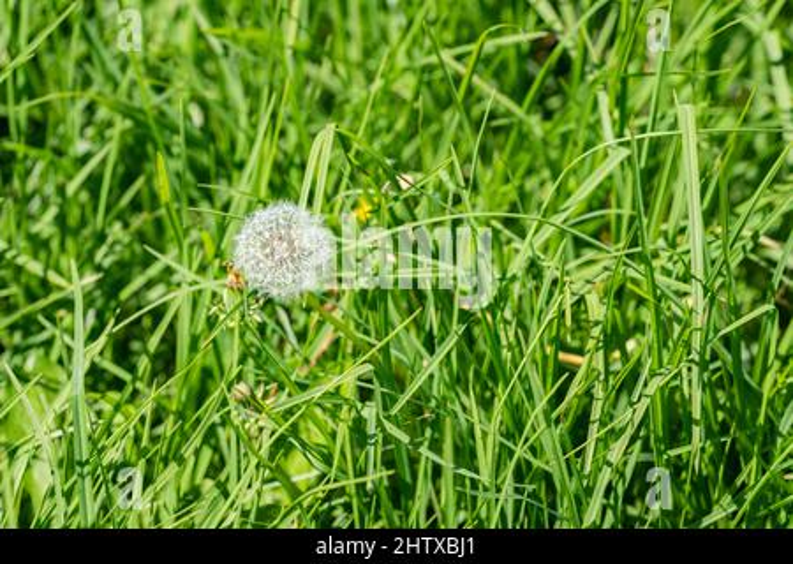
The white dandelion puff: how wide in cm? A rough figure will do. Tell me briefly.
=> It measures about 4 centimetres.
